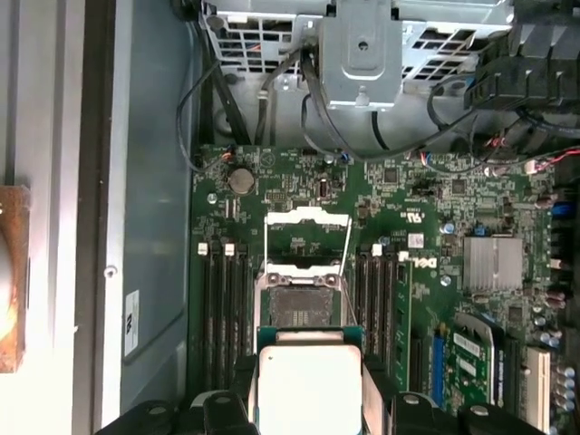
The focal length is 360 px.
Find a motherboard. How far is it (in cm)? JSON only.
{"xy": [397, 248], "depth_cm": 29.2}
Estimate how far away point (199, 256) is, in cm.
28.6
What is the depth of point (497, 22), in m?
0.222
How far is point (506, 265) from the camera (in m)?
0.290
